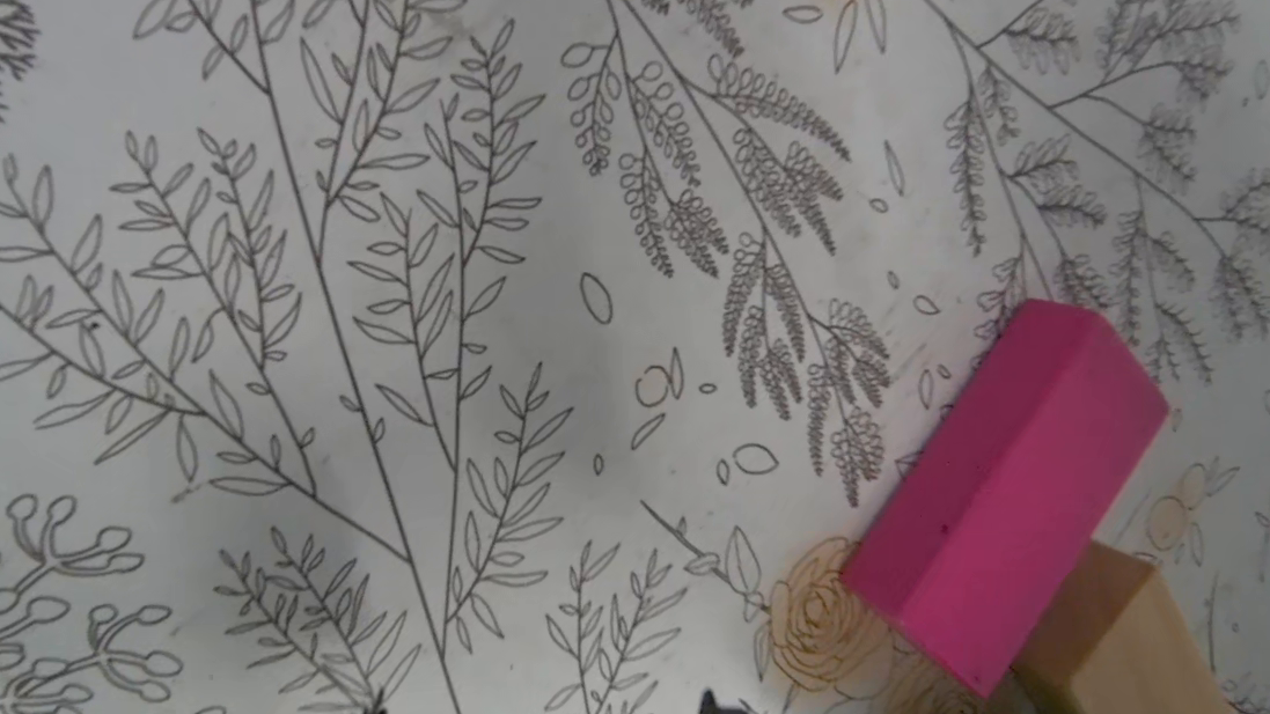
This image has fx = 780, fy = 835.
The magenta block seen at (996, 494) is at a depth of 130mm.
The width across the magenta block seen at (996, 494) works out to 33mm.
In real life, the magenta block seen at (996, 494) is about 61mm long.
